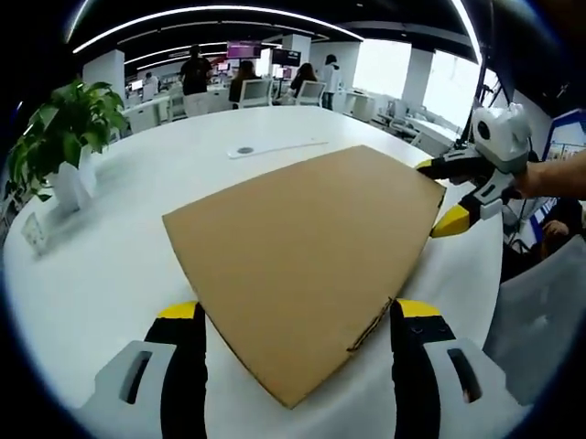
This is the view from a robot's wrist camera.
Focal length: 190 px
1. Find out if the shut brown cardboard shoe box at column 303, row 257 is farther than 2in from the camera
Yes
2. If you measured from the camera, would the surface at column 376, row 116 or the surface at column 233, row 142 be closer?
The surface at column 233, row 142
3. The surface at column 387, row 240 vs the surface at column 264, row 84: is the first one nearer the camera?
Yes
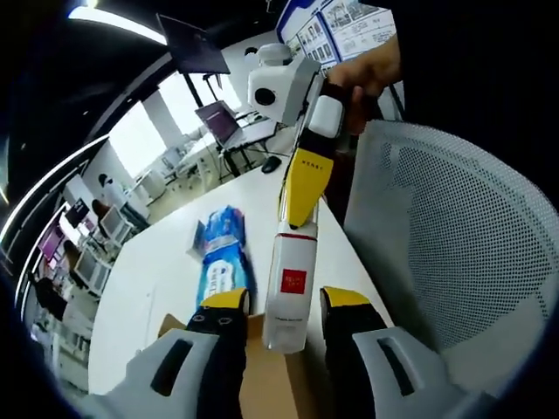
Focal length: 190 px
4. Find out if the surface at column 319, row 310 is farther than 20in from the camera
No
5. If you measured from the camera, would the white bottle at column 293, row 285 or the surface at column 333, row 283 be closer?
The white bottle at column 293, row 285
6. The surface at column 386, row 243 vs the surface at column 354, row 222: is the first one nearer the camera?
Yes
